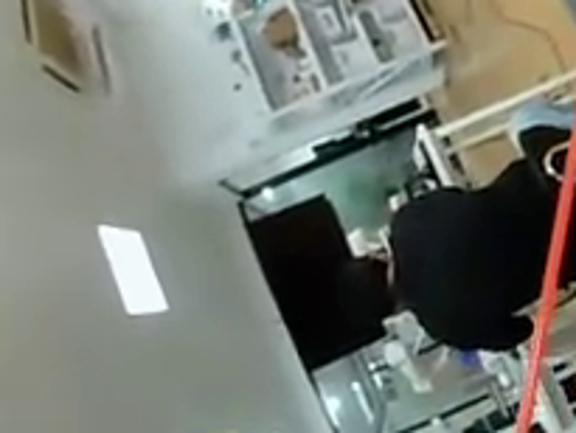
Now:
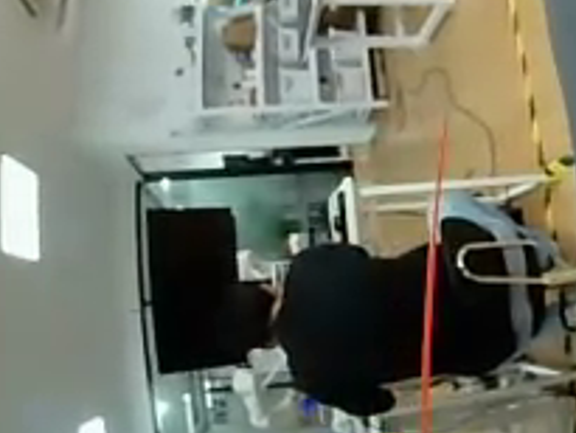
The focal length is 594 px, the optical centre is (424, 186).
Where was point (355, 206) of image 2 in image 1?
[438, 149]
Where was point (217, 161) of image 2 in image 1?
[308, 155]
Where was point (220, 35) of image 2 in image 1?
[263, 37]
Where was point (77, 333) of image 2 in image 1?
[228, 362]
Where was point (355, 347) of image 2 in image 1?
[478, 285]
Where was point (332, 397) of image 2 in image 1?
[475, 341]
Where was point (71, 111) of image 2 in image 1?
[150, 161]
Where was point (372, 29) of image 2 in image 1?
out of view
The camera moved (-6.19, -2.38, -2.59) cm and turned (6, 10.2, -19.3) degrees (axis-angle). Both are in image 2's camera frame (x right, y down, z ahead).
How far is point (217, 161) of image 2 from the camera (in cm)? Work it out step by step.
Same point in image 1: (308, 155)
Lens distortion: too large to triangulate
Depth by eye ≈ 579.7 cm
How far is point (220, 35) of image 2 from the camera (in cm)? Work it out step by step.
Same point in image 1: (263, 37)
Lens distortion: too large to triangulate
Depth by eye ≈ 446.9 cm
